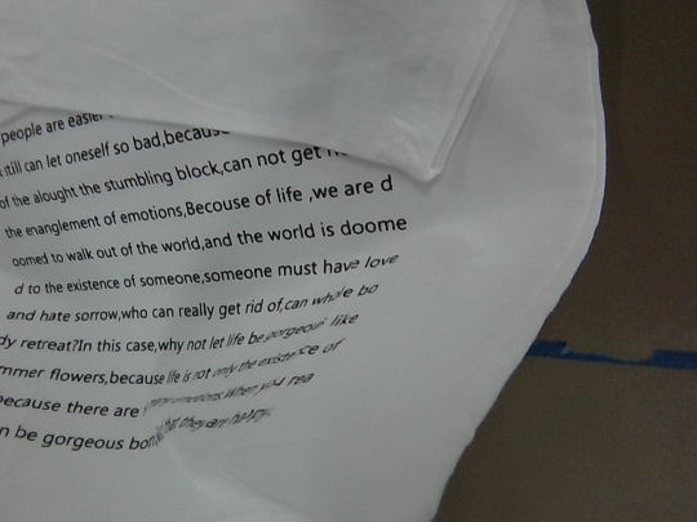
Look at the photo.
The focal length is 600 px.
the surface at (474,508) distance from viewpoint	37.0 cm.
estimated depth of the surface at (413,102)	30.3 cm.
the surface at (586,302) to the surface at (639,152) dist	7.8 cm.
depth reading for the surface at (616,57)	27.1 cm.
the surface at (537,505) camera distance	35.3 cm.
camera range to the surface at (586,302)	31.0 cm.
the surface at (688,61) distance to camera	26.3 cm.
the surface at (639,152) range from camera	28.0 cm.
